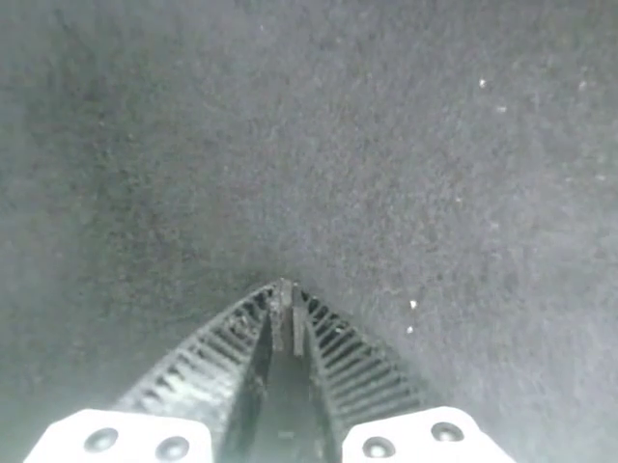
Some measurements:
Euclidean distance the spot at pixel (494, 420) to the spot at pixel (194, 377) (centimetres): 8.3
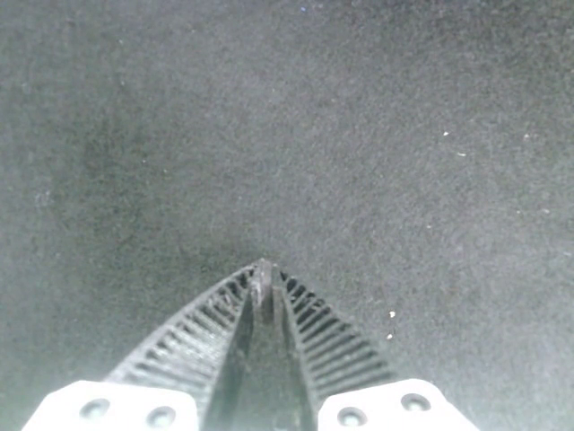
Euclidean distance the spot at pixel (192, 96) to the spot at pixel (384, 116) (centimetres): 7.4
